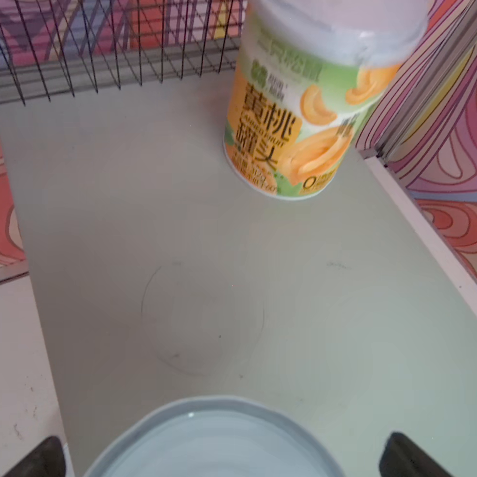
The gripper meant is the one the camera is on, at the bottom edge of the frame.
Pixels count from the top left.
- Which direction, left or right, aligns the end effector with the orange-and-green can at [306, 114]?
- Right for the orange-and-green can at [306, 114].
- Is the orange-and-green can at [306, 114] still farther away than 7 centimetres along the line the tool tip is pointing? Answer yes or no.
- Yes.
